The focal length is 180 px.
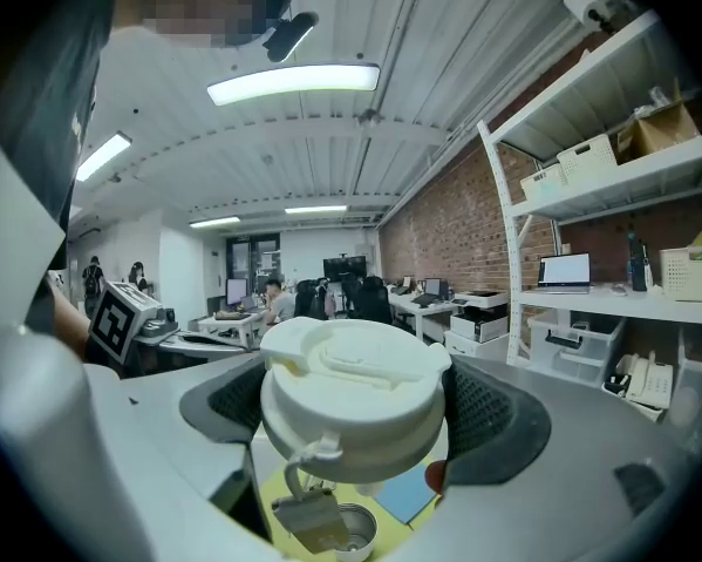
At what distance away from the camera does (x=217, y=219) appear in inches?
118.10

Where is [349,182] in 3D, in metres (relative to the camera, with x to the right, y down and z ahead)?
(-0.029, -1.783, 2.932)

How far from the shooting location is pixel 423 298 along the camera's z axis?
2154 millimetres

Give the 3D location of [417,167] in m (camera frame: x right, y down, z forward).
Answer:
(1.107, -1.883, 2.494)

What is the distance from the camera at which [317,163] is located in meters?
2.37

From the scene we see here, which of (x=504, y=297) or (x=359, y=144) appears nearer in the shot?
(x=504, y=297)

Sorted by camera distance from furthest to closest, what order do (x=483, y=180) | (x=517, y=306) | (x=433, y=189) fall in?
(x=433, y=189), (x=483, y=180), (x=517, y=306)

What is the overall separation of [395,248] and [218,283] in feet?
16.64

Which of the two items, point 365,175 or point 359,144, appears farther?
point 365,175

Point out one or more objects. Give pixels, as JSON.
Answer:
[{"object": "lid", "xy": [354, 365]}]

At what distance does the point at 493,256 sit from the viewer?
1.41 metres

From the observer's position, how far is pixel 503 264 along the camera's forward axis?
4.297 feet

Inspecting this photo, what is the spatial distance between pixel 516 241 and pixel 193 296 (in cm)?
547.3

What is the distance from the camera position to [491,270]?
1.46 m

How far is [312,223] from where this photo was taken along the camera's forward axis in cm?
447.3

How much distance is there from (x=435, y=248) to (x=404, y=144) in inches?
60.70

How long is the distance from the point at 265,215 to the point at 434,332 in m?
4.44

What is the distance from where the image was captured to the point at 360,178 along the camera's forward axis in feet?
9.58
